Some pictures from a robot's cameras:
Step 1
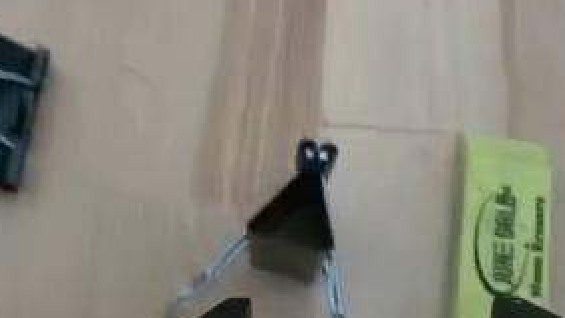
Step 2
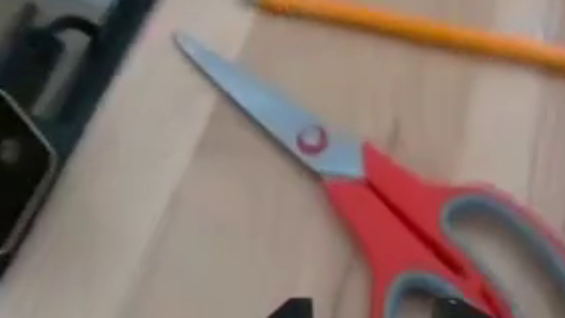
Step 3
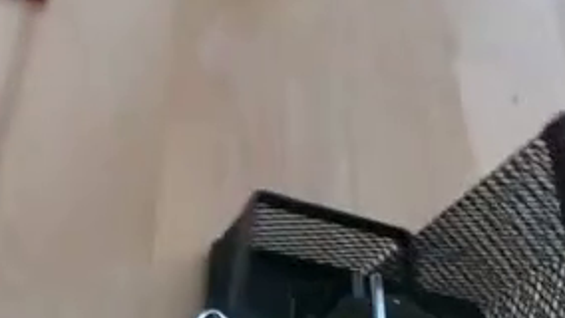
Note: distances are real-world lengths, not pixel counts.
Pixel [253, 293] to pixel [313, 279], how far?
0.022 meters
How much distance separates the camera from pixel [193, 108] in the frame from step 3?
0.232 meters
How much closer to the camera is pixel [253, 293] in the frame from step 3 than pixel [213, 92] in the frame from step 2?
0.050 meters
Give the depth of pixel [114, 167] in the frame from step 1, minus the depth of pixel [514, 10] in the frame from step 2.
-0.114 meters
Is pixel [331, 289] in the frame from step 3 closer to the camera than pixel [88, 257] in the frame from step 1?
No
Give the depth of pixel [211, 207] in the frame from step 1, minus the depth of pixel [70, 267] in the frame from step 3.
-0.039 meters
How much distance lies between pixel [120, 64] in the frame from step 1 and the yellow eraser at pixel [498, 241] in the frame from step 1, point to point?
0.095 meters
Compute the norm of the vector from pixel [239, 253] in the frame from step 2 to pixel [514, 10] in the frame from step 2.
0.147 meters
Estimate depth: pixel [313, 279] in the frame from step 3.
0.209 meters
